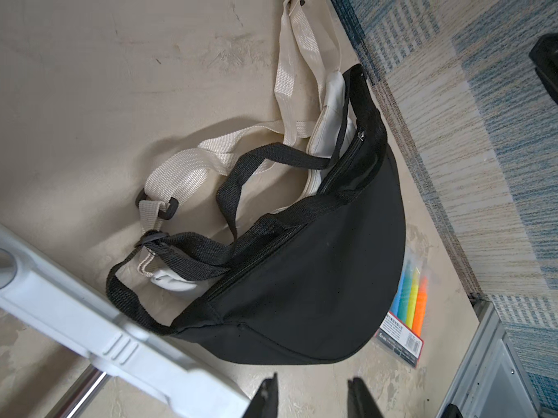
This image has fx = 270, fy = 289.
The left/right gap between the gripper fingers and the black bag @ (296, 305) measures 0.018 m left.
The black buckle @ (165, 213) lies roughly 0.186 m from the fingertips.
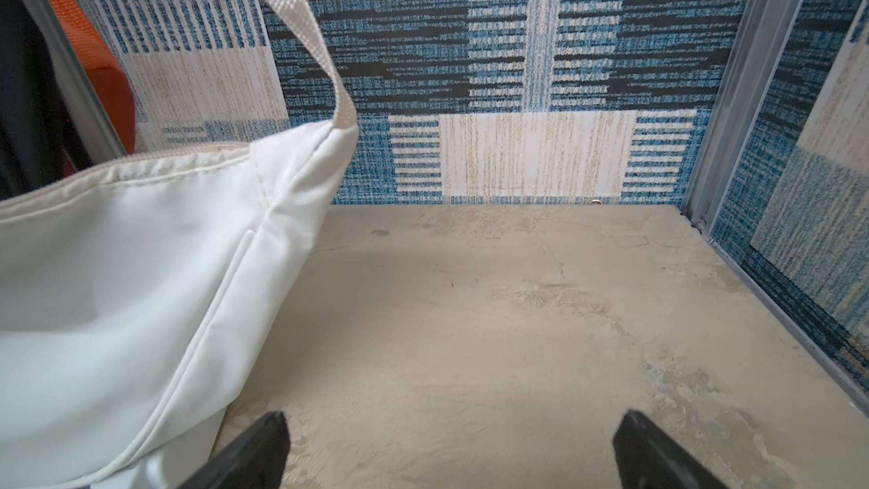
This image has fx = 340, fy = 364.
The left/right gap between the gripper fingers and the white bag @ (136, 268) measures 0.137 m left.
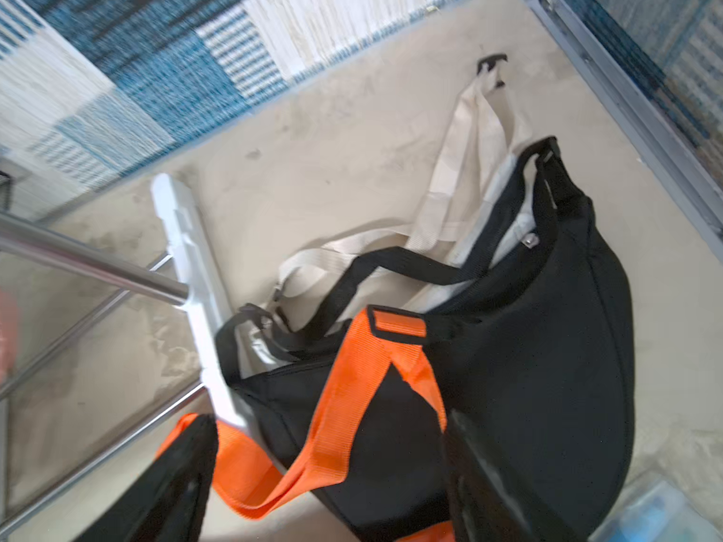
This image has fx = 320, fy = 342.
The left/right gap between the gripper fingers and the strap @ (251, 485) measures 0.065 m left.
